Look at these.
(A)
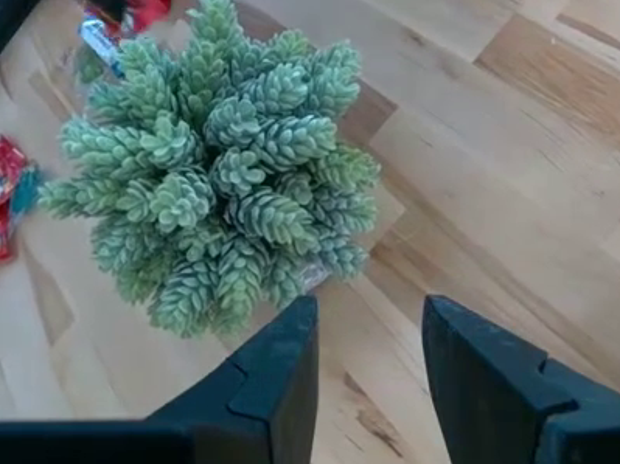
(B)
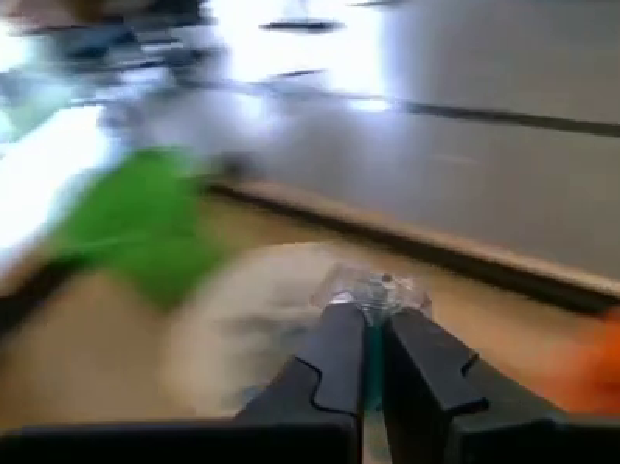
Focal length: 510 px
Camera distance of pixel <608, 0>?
Looks like 92.3 inches.

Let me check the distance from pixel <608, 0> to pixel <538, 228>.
It's about 60.3 inches.

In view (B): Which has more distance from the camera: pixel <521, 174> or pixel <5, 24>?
Pixel <5, 24> is farther.

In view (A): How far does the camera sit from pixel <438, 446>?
Depth: 9.5 inches.

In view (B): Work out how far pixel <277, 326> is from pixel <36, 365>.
They're about 13.7 inches apart.

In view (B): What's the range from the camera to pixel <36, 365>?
Depth: 24.2 inches.

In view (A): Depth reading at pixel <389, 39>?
12.7 inches or so.

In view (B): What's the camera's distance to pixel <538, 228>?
Approximately 61.4 inches.

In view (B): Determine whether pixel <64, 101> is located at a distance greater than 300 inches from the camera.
no

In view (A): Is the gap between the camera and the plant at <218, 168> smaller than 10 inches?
yes

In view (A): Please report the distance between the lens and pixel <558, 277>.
That's 9.3 inches.

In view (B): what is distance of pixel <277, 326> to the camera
About 18.0 inches from the camera.

